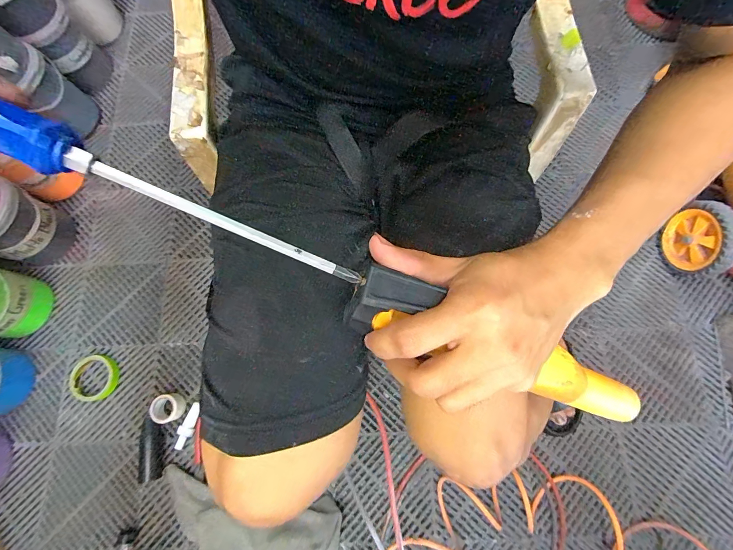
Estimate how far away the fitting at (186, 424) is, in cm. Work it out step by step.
Edge pixels: (199, 404), (173, 448)
Physical span ~ 10.6 cm
Span in the image = sqrt((199 - 173)**2 + (448 - 404)**2) = 51 px
Focal length ~ 330 px
Depth = focal length * physical span / span in the image = 330 * 10.6 / 51 = 68.6 cm
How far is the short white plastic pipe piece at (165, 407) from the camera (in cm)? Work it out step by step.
Edge pixels: (148, 408), (186, 408)
Physical span ~ 8.0 cm
Span in the image = 186 - 148 = 38 px
Depth = focal length * physical span / span in the image = 330 * 8.0 / 38 = 69.5 cm
